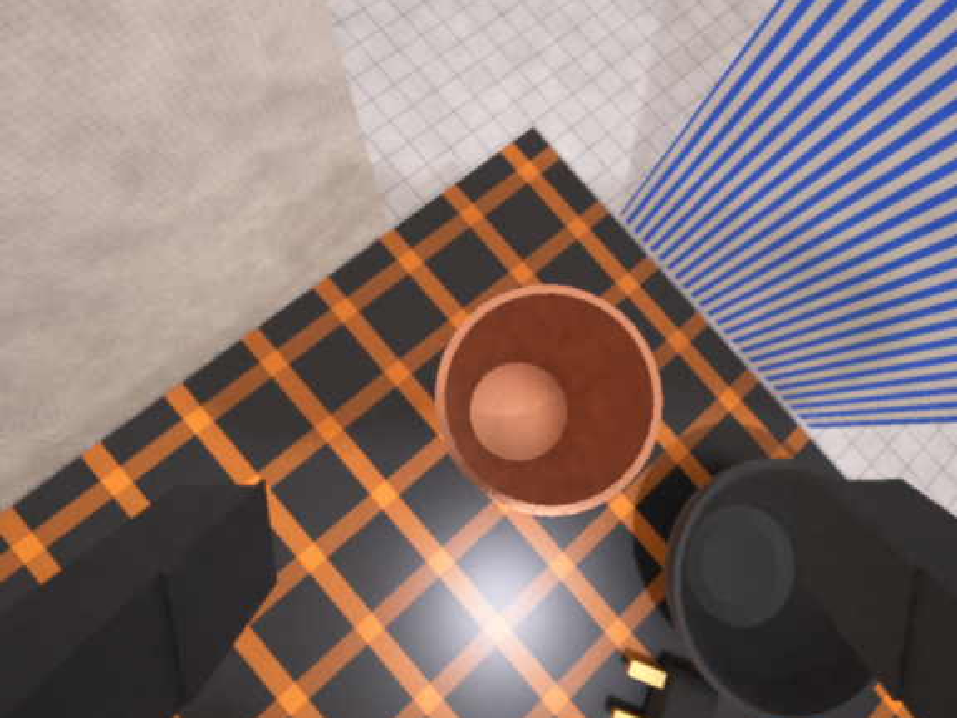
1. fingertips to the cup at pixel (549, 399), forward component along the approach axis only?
17.7 centimetres
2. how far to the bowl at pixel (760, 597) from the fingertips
23.2 centimetres
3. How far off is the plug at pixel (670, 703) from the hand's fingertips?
20.8 centimetres
